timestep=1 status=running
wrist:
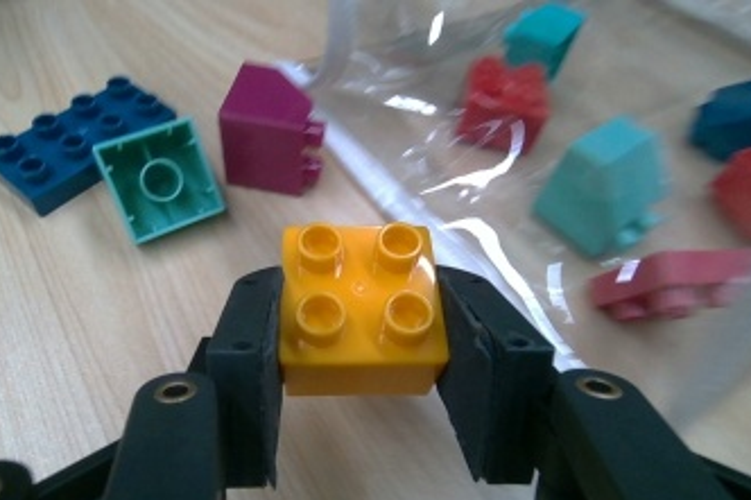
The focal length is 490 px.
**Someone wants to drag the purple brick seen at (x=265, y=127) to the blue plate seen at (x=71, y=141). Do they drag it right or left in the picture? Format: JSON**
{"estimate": "left"}

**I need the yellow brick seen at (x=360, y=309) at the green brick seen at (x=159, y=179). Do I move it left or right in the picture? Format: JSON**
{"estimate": "left"}

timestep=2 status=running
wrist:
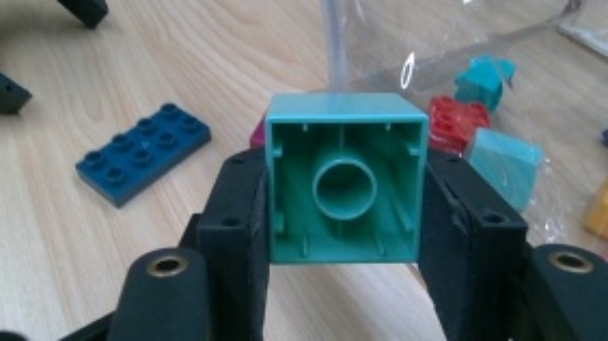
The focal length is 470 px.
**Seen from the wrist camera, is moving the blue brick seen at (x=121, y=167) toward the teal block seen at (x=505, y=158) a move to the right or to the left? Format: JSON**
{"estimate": "right"}

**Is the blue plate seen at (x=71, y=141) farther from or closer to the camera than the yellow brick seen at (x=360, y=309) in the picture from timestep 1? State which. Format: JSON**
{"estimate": "farther"}

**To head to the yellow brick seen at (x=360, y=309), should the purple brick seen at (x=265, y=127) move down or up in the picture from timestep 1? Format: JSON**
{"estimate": "down"}

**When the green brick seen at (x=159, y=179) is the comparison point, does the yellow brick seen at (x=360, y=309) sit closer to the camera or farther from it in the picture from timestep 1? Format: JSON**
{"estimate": "closer"}

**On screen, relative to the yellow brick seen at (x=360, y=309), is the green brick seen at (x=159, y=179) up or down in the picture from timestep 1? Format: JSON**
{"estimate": "up"}

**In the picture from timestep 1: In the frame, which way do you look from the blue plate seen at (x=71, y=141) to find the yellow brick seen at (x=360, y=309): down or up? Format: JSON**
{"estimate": "down"}

